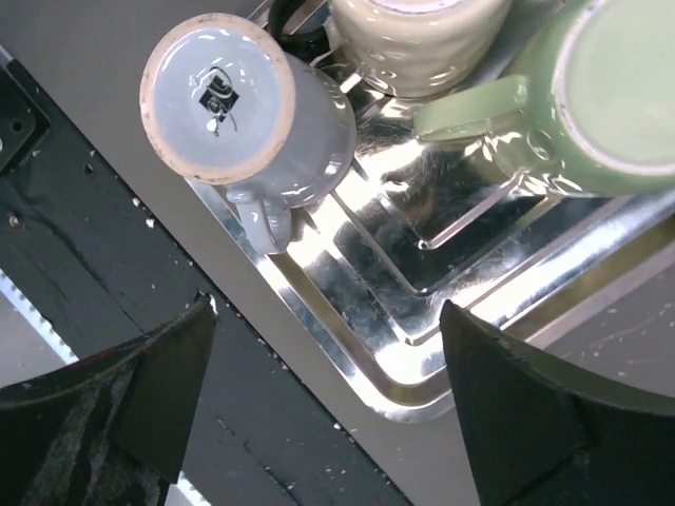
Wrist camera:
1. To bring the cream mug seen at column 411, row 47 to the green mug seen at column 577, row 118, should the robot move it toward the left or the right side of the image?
right
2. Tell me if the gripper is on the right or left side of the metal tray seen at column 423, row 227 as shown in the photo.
left
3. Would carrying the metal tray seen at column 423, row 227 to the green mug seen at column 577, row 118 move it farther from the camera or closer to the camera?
closer
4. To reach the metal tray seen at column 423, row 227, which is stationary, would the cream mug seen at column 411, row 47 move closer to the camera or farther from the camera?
farther
